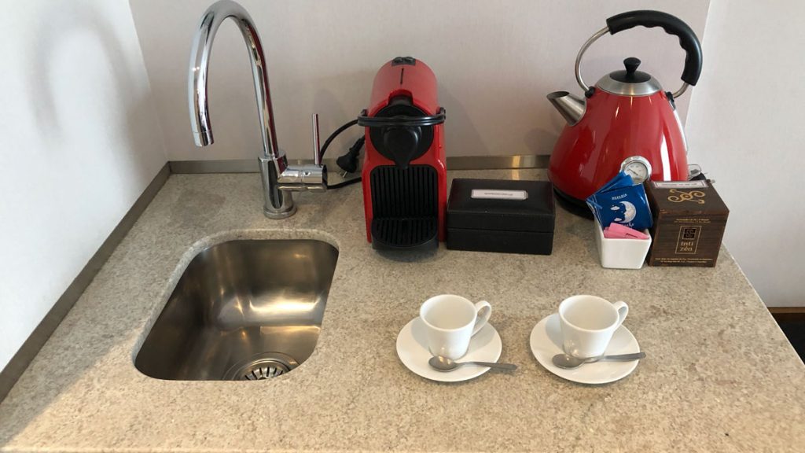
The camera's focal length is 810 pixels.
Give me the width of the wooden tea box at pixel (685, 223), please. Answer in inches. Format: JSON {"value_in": 4.0}
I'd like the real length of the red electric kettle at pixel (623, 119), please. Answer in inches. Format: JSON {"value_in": 11.9}
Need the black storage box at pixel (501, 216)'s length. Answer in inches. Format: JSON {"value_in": 6.0}
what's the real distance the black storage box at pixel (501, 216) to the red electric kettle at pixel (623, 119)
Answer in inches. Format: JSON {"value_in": 8.9}
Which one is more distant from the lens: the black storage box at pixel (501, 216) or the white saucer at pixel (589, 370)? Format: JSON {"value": "black storage box"}
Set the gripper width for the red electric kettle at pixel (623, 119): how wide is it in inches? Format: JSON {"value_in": 8.2}
